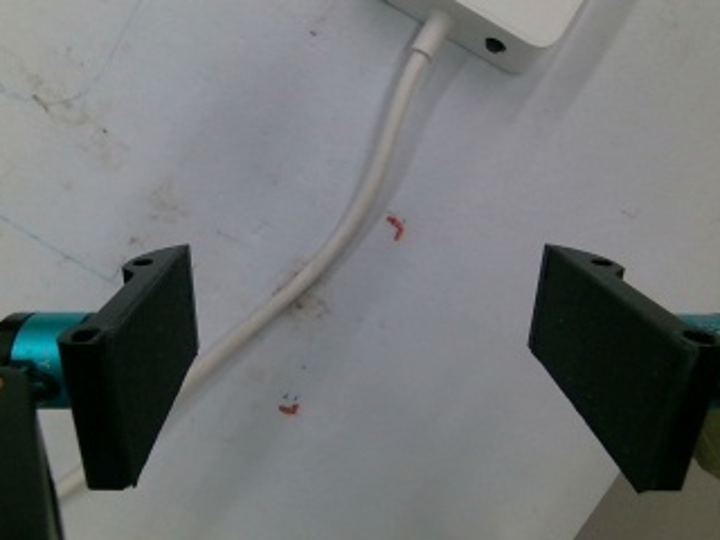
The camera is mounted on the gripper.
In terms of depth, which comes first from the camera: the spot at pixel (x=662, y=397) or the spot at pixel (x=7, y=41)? The spot at pixel (x=662, y=397) is closer.
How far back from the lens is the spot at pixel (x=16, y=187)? Looks like 21.3 cm.
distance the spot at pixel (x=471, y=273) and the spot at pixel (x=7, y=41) My estimate is 23.7 cm.
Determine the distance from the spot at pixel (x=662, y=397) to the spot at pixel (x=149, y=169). 20.7 cm or so.
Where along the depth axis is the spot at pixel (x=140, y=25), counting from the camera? 21.1 cm.
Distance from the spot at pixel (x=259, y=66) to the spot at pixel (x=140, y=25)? The distance is about 5.8 cm.
